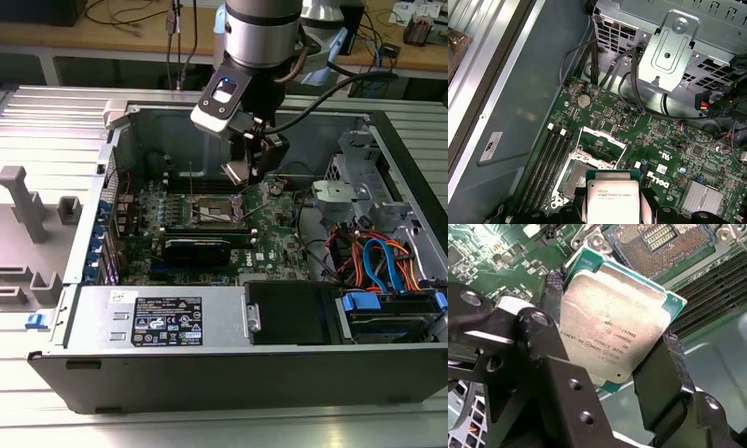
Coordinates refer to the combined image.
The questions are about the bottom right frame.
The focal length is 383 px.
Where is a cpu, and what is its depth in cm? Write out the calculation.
Location: (613, 331)
Edges: (561, 298), (651, 347)
Size in the image = √((651 - 561)² + (347 - 298)²) = 102 px
Actual size ≈ 4.2 cm
Distance from the camera = focal length × actual size / size in the image = 383 × 4.2 / 102 = 15.8 cm
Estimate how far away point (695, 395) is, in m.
0.125
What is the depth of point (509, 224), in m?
0.249
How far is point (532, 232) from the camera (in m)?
0.233
